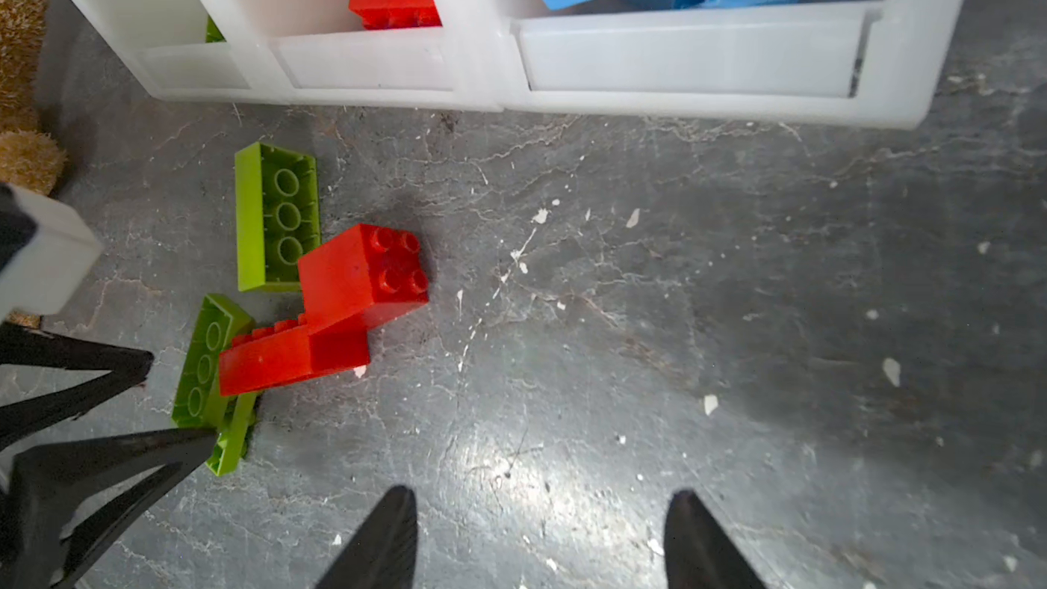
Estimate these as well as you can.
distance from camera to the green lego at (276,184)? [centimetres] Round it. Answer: 24 centimetres
